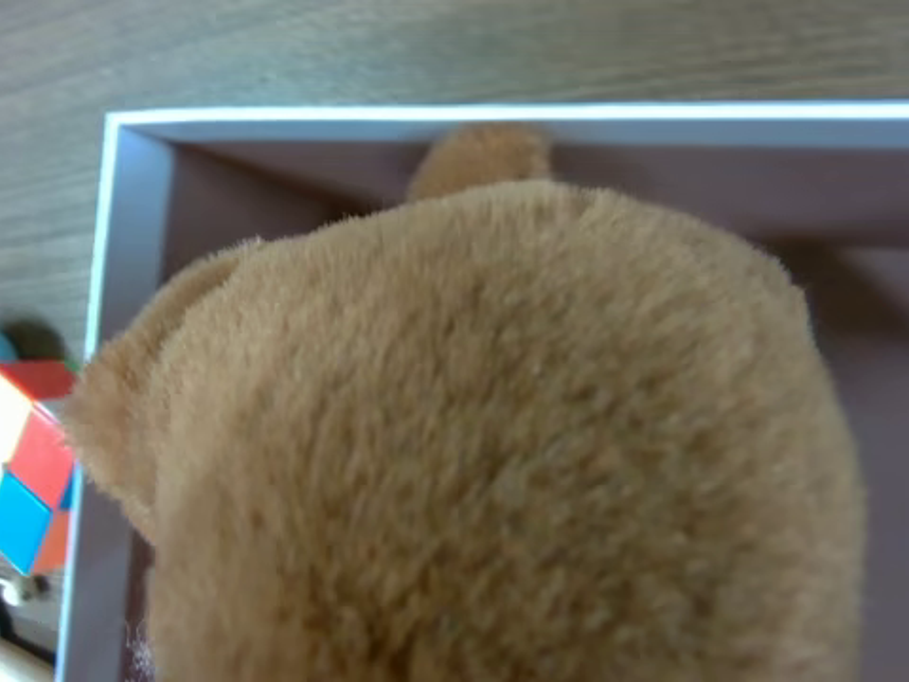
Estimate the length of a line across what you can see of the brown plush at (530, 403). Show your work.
True size ≈ 8.5 cm
Endpoints: (71, 403), (836, 403)
Size in the image = 836 − 71 = 765 px
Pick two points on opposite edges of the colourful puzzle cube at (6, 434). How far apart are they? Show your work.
True size ≈ 5.9 cm
Endpoints: (6, 364), (6, 557)
Size in the image = 557 − 364 = 193 px
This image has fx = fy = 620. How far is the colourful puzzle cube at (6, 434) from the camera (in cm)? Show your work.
Depth = focal length × true size ÷ size in the image = 620 × 5.9 ÷ 193 = 19.0 cm
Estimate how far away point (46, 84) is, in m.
0.26
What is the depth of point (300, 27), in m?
0.21
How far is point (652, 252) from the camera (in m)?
0.06
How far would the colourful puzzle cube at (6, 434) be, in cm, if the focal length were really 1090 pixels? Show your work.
Depth = focal length × true size ÷ size in the image = 1090 × 5.9 ÷ 193 = 33.3 cm
